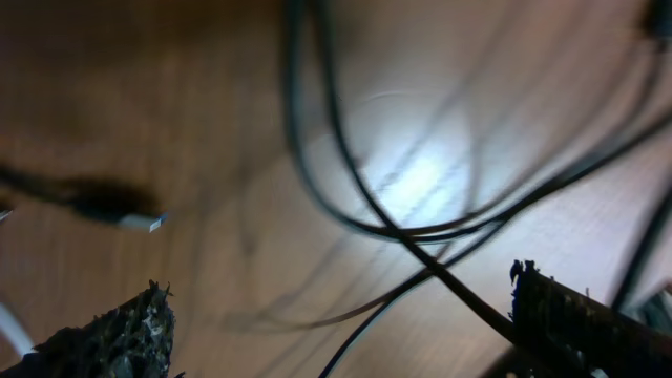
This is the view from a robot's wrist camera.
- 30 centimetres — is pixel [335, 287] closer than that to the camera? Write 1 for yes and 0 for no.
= 1
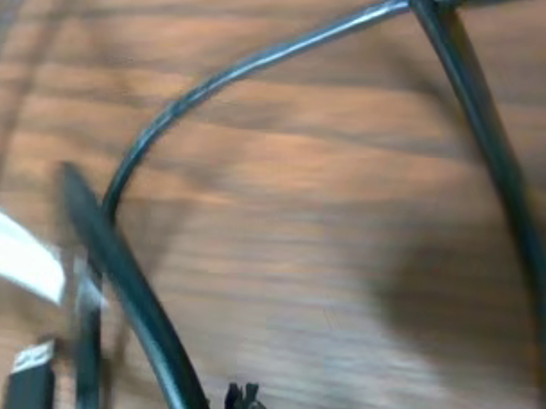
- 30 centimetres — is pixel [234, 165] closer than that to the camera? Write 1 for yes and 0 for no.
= 1
